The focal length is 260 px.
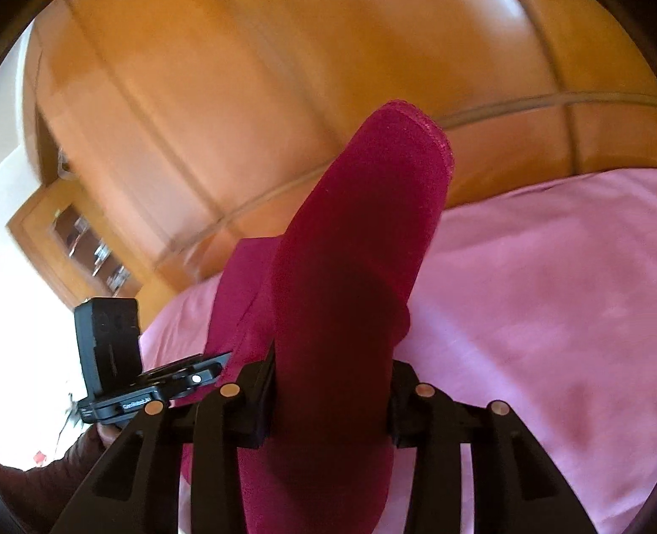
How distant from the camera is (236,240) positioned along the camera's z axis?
2.315 ft

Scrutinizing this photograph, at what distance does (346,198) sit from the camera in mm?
115

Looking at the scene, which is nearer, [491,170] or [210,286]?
[491,170]

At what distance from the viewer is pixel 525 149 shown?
0.300 m

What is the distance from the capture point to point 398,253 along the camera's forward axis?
0.374 ft

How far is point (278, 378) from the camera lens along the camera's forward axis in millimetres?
96

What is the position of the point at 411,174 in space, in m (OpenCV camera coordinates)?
(0.041, -0.047, 0.120)

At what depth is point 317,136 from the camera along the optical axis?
0.425 metres

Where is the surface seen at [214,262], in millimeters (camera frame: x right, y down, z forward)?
(-389, -18, 827)

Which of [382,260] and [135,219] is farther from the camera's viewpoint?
[135,219]

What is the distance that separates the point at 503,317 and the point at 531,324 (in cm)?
3.0

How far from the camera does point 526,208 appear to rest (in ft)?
0.864

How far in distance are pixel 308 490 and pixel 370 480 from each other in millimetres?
25

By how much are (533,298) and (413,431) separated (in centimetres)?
21.6

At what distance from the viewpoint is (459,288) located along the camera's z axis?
0.255 meters

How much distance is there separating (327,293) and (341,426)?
5.1 cm

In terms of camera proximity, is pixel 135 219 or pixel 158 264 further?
pixel 158 264

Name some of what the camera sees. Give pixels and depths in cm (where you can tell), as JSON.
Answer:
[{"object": "garment", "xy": [359, 257], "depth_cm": 10.7}, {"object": "headboard", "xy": [240, 101], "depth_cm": 40.2}, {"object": "wooden cabinet", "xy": [71, 244]}, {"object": "bedsheet", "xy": [536, 299], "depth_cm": 18.9}]
